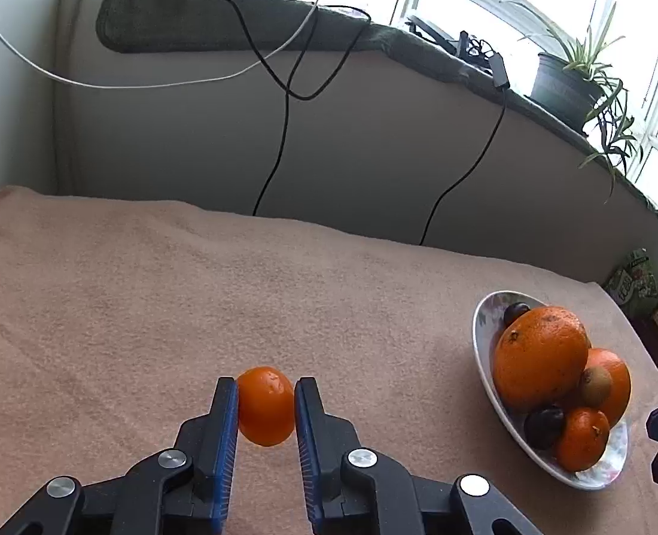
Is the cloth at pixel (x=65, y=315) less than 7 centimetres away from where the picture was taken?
No
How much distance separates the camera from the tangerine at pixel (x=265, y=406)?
The depth of the tangerine at pixel (x=265, y=406) is 11.2 centimetres.
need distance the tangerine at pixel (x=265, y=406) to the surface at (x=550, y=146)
The tangerine at pixel (x=265, y=406) and the surface at (x=550, y=146) sit about 59.0 centimetres from each other.
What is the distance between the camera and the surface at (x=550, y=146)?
From where the picture was taken, the surface at (x=550, y=146) is about 49.2 centimetres away.
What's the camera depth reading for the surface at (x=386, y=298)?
The surface at (x=386, y=298) has a depth from the camera of 27.7 centimetres.
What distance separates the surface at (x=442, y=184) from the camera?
By my estimate, the surface at (x=442, y=184) is 48.5 centimetres from the camera.
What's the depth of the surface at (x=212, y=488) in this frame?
The surface at (x=212, y=488) has a depth from the camera of 6.5 centimetres.
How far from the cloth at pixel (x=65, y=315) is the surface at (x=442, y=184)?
The vector from the surface at (x=442, y=184) to the cloth at pixel (x=65, y=315) has a length of 46.3 centimetres.
